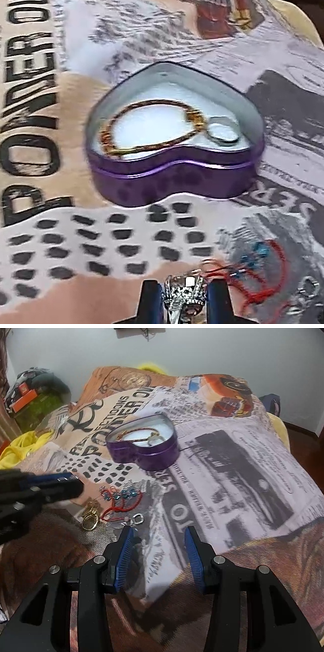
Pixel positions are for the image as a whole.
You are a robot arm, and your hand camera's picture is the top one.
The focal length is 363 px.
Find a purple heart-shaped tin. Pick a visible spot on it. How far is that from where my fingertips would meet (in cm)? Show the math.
Where the fingertips would meet: pixel (186, 295), depth ≈ 13.1 cm
Purple heart-shaped tin: pixel (186, 169), depth ≈ 18.9 cm
Forward = object depth − fingertip depth = 18.9 − 13.1 = 5.8 cm
Right of the fingertips ≈ 0.0 cm
Down from the fingertips ≈ -5.1 cm
Total distance = √(forward² + right² + down²) = √(5.8² + 0.0² + (-5.1)²) = 7.7 cm
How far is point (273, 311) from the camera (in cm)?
16.1
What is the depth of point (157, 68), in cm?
23.0
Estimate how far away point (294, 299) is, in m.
0.166
